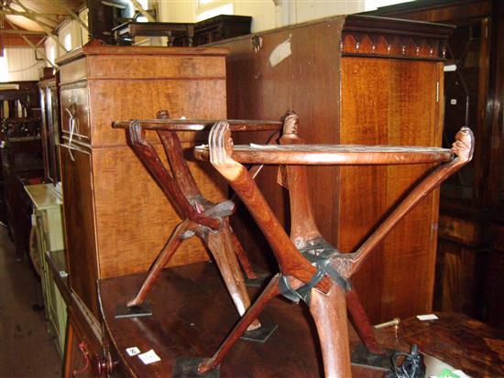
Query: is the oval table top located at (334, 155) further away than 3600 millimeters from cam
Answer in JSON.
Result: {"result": false}
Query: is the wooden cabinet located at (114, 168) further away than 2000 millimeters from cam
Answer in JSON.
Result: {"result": true}
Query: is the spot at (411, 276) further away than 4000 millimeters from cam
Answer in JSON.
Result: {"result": false}
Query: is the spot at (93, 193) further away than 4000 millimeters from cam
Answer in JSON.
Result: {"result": false}
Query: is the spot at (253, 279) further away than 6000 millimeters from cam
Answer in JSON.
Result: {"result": false}
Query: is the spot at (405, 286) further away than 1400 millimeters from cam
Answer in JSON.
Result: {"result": true}
